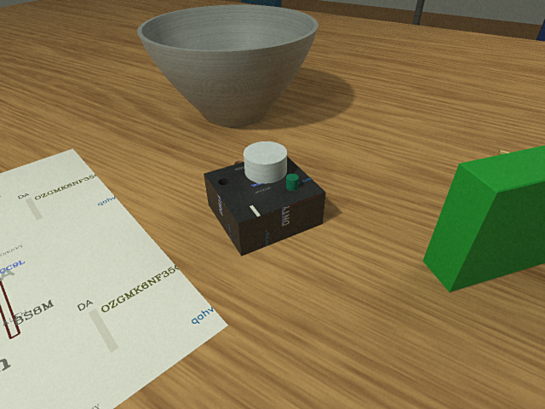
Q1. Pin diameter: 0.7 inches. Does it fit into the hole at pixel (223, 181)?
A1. no

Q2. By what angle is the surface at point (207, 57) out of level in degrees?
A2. ~75°

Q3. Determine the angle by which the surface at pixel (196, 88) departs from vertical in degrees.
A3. ~29°

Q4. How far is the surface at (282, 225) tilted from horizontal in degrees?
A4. ~90°

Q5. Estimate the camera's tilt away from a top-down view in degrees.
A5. ~50°

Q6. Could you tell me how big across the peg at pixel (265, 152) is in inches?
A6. ~1.4 inches

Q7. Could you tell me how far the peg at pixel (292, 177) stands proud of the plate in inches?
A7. ~0.4 inches

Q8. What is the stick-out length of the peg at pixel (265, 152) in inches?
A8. ~0.7 inches

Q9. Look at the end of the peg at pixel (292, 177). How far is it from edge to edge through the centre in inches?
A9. ~0.4 inches

